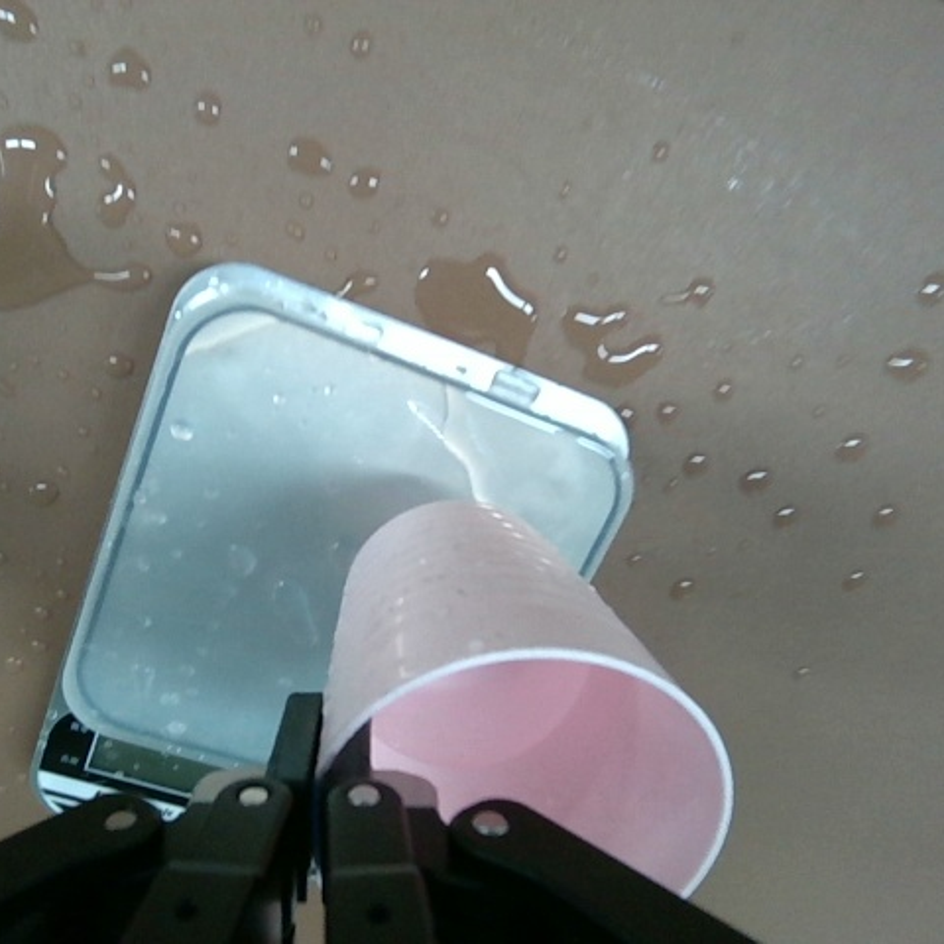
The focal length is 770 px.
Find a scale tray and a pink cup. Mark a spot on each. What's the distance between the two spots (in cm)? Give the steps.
Scale tray: pixel (272, 512), depth ~ 21.8 cm
Pink cup: pixel (528, 689), depth ~ 19.8 cm
Gap across the image ~ 8.3 cm
Depth gap = 21.8 - 19.8 = 2.0 cm
Distance = sqrt(gap across the image**2 + depth gap**2) = sqrt(8.3**2 + 2.0**2) = 8.5 cm
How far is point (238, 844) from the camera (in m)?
0.10
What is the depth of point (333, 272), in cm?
23.6
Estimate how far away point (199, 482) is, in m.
0.21
